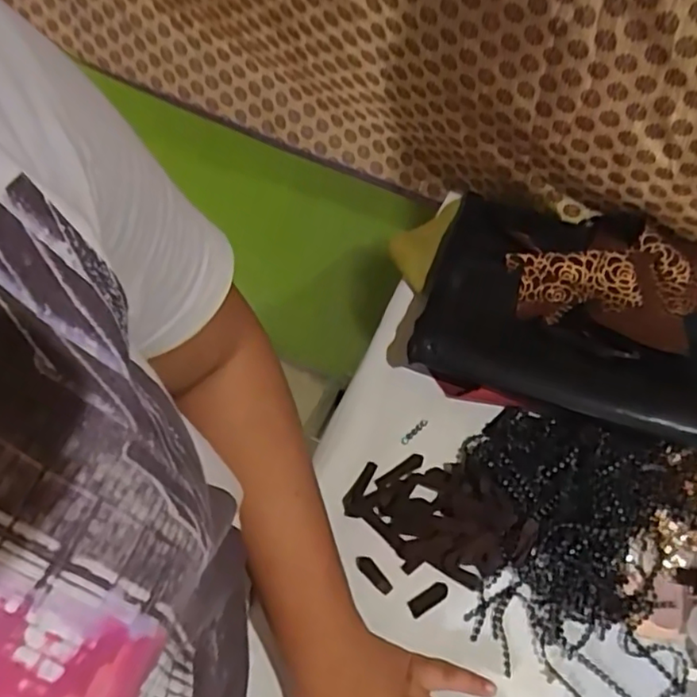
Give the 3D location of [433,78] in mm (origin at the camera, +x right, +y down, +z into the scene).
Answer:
(77, -246, 569)

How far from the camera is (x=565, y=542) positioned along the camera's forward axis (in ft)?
1.470

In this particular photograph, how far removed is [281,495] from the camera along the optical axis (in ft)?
1.242

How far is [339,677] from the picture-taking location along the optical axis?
15.02 inches

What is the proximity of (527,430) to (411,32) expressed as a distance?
1.154 feet

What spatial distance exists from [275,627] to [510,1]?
0.469 meters

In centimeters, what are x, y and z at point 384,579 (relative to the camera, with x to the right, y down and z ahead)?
(2.6, 16.9, 45.6)

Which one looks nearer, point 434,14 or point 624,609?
point 624,609

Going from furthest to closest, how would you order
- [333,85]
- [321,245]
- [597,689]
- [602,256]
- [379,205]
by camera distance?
[321,245]
[379,205]
[333,85]
[602,256]
[597,689]

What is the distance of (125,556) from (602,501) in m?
0.377

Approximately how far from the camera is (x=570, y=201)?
62.9 centimetres

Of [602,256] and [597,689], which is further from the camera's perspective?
[602,256]

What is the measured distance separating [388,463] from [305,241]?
55.6cm

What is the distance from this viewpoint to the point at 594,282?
54.9 cm

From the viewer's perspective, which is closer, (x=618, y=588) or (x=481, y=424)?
(x=618, y=588)

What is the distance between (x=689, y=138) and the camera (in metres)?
0.492

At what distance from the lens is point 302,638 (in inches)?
14.86

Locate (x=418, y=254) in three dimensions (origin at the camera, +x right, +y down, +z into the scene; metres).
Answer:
(0.064, -0.085, 0.563)

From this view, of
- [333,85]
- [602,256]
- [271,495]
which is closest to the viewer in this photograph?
[271,495]

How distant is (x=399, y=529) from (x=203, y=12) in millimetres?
579

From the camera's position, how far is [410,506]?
47.7 cm

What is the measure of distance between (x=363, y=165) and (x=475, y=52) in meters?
0.245

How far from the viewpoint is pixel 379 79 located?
612mm
